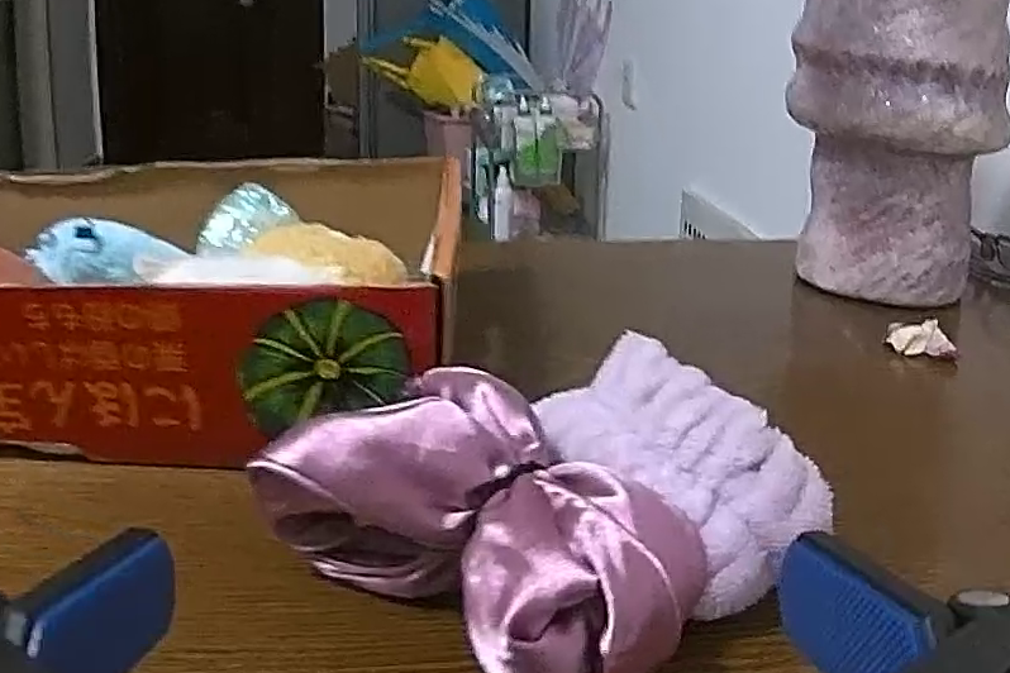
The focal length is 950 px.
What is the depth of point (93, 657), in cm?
10.3
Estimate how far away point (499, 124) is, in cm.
201.0
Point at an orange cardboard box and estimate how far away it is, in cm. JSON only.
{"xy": [138, 377], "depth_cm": 31.4}
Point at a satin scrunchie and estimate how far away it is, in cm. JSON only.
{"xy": [575, 572], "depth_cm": 20.5}
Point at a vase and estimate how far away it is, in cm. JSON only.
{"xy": [905, 46], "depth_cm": 44.9}
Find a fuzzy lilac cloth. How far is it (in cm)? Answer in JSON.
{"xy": [652, 418], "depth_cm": 27.0}
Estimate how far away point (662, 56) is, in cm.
165.2
